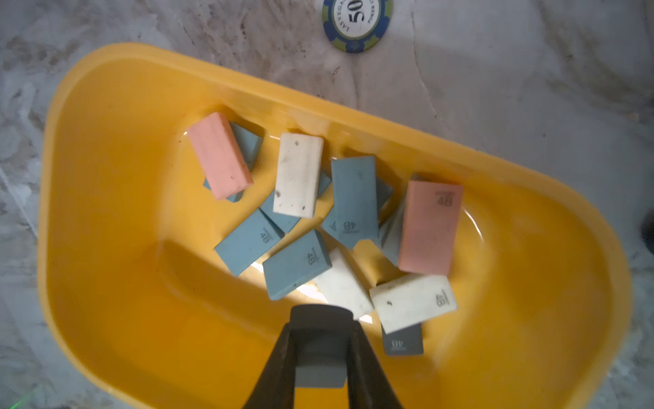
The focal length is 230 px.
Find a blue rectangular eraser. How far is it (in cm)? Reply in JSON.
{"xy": [296, 263], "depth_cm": 14.4}
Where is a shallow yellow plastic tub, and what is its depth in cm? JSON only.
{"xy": [106, 142], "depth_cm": 12.0}
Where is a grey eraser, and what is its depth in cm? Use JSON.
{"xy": [320, 368], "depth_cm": 9.0}
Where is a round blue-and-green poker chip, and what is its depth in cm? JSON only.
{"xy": [357, 25], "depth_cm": 13.4}
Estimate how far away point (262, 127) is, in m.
0.148
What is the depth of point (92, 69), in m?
0.098
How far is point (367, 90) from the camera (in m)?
0.140
